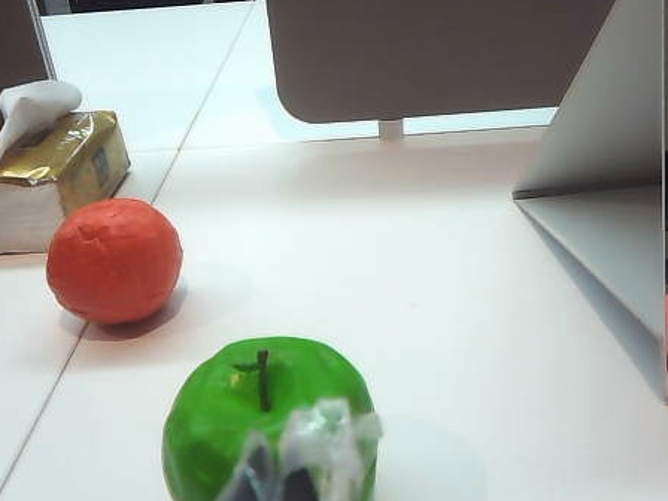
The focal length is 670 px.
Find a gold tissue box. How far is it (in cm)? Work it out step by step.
Pixel: (23, 190)
Endpoints: (15, 146), (44, 253)
Size in the image = √((44 − 15)² + (253 − 146)²) = 111 px
Physical size ≈ 8.1 cm
Distance from the camera = focal length × physical size / size in the image = 670 × 8.1 / 111 = 48.9 cm
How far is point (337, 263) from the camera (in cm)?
44.7
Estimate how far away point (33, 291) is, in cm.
44.5
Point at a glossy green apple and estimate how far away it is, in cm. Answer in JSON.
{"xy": [255, 419], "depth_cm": 23.6}
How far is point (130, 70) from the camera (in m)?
0.90
